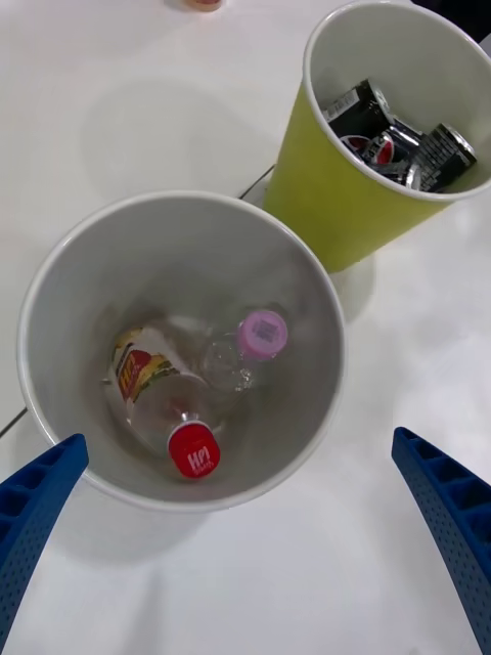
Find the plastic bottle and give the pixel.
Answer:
(153, 393)

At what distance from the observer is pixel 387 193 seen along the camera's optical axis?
0.31 meters

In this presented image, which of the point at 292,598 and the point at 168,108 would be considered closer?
the point at 292,598

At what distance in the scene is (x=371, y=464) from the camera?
49.7cm

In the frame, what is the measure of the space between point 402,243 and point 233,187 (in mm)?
261

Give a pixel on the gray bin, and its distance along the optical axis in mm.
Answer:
(306, 257), 286 mm

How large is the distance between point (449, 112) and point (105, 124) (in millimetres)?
394

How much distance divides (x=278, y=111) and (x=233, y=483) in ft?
1.69

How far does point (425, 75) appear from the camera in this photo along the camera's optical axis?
0.39 meters

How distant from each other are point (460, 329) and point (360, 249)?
244mm

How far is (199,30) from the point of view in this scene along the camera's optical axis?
22.46 inches

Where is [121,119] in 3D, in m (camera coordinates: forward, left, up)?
(0.509, 0.156, 0.268)

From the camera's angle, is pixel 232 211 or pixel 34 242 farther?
pixel 34 242

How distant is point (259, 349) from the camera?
10.84 inches

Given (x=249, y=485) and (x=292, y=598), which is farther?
(x=292, y=598)

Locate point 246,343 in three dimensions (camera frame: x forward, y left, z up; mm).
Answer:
(276, -1, -9)

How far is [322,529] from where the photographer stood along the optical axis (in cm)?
46.5

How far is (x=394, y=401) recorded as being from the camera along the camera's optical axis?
1.722 ft

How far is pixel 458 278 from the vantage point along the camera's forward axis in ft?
1.96

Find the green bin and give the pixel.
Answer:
[316,194]
